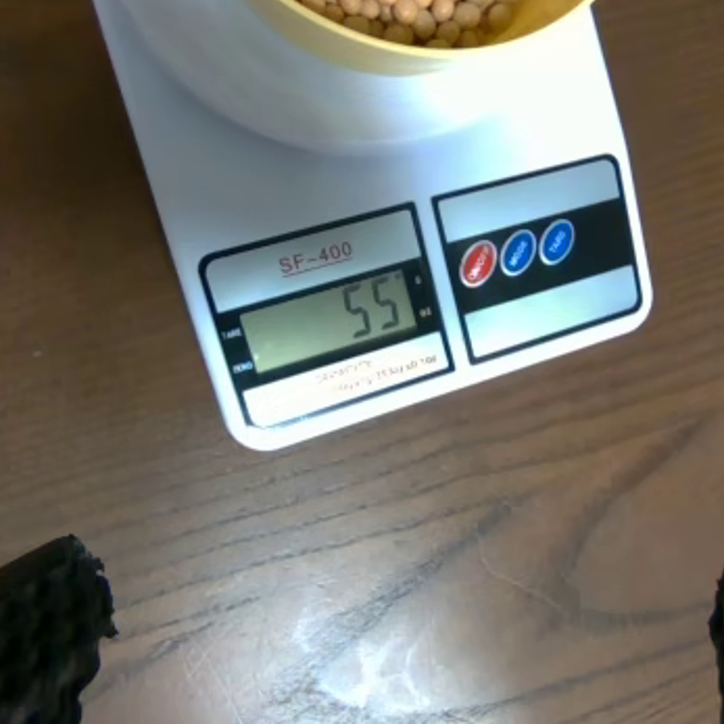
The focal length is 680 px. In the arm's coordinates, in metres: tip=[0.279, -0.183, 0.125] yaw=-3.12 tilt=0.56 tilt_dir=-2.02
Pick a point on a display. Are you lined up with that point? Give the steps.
Display: at (357, 314)
Spot straight below the gripper: (303, 464)
Error right in the image ≈ 0.014 m
Error up in the image ≈ 0.049 m
Image right, in the arm's axes = (cos(yaw), sin(yaw)) = (cos(-3.12), sin(-3.12)) = (-1.000, -0.022)
Image up, in the arm's axes = (-sin(yaw), cos(yaw)) = (0.022, -1.000)
Move = error right × image right + error up × image up = 0.014 × (-1.000, -0.022) + 0.049 × (0.022, -1.000) = (-0.013, -0.049) m
Goal = tip + move = (0.279, -0.183) + (-0.013, -0.049) = (0.266, -0.232) m
Distance to move = √((-0.013)² + (-0.049)²) = 0.051 m
Lined up (within 0.02 m)? 0.051 ≥ 0.02, so no
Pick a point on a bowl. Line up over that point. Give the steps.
Bowl: at (343, 49)
Spot straight below the gripper: (303, 464)
Error right in the image ≈ -0.002 m
Error up in the image ≈ 0.102 m
Image right, in the arm's axes = (cos(yaw), sin(yaw)) = (cos(-3.12), sin(-3.12)) = (-1.000, -0.022)
Image up, in the arm's axes = (-sin(yaw), cos(yaw)) = (0.022, -1.000)
Move = error right × image right + error up × image up = -0.002 × (-1.000, -0.022) + 0.102 × (0.022, -1.000) = (0.004, -0.102) m
Goal = tip + move = (0.279, -0.183) + (0.004, -0.102) = (0.283, -0.285) m
Distance to move = √(0.004² + (-0.102)²) = 0.102 m
Already lined up (within 0.02 m)? 0.102 ≥ 0.02, so no
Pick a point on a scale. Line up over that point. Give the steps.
Scale: at (399, 268)
Spot straight below the gripper: (303, 464)
Error right in the image ≈ 0.026 m
Error up in the image ≈ 0.063 m
Image right, in the arm's axes = (cos(yaw), sin(yaw)) = (cos(-3.12), sin(-3.12)) = (-1.000, -0.022)
Image up, in the arm's axes = (-sin(yaw), cos(yaw)) = (0.022, -1.000)
Move = error right × image right + error up × image up = 0.026 × (-1.000, -0.022) + 0.063 × (0.022, -1.000) = (-0.025, -0.064) m
Goal = tip + move = (0.279, -0.183) + (-0.025, -0.064) = (0.254, -0.247) m
Distance to move = √((-0.025)² + (-0.064)²) = 0.069 m
Already lined up (within 0.02 m)? 0.069 ≥ 0.02, so no
